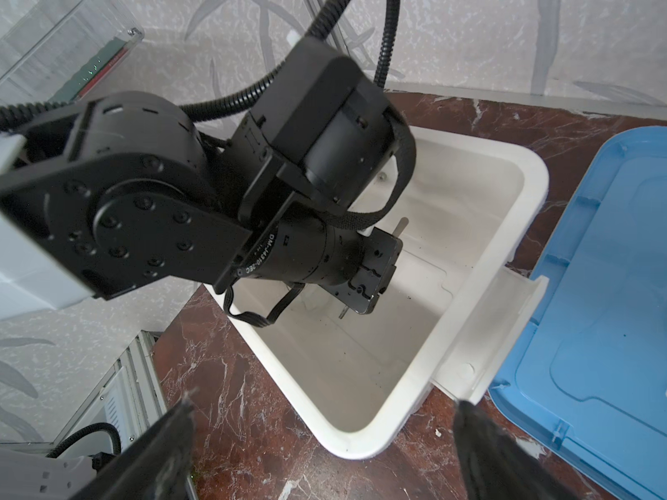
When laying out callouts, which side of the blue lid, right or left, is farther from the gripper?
Right.
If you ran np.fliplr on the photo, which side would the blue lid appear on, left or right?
Left.
